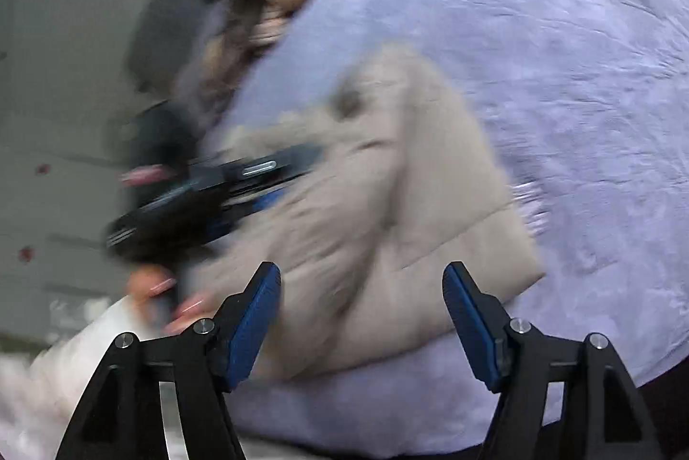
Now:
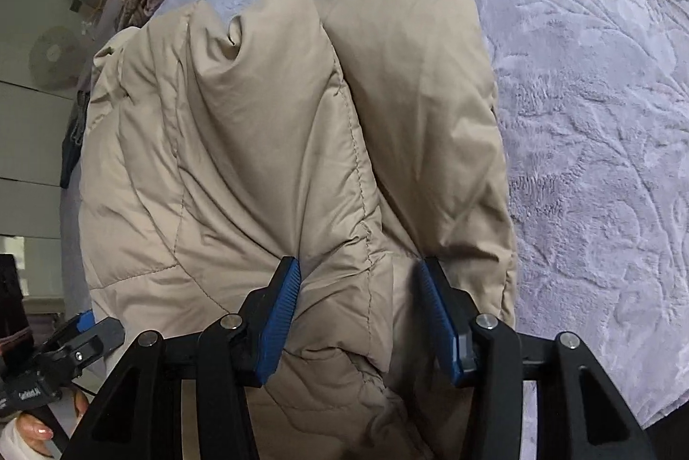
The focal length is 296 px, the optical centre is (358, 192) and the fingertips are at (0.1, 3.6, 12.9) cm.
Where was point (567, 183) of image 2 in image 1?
[579, 129]
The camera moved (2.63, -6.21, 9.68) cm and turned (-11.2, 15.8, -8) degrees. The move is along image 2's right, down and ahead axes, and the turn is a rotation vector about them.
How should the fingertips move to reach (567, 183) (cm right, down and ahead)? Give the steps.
Match in image 1: (579, 129)
Lens distortion: too large to triangulate
Estimated depth ≈ 11.3 cm
Right of the camera ≈ 9.7 cm
Down from the camera ≈ -0.4 cm
From the fingertips = (right, down, depth) - fingertips = (9.7, -0.4, 11.3) - (0.1, 3.6, 12.9) = (9.6, -4.0, -1.6) cm
If I closed now, would that point be between the fingertips? no
